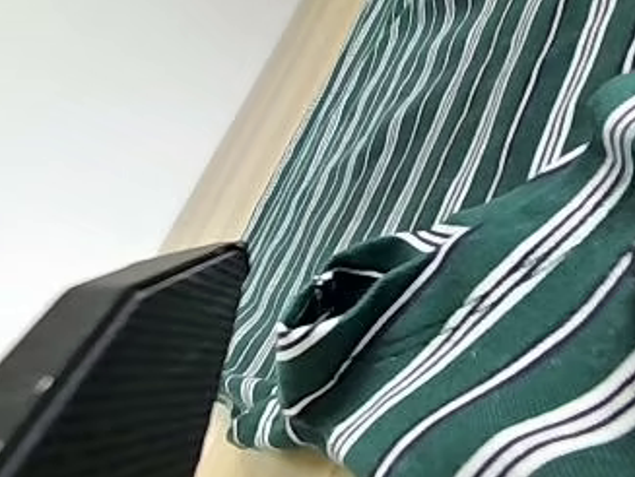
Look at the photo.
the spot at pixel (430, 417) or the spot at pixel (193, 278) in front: the spot at pixel (193, 278)
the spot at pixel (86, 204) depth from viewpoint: 68 cm
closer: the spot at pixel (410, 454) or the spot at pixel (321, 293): the spot at pixel (410, 454)
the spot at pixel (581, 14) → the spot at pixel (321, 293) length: 12 cm
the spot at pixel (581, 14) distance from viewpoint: 16 cm
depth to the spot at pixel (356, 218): 26 cm
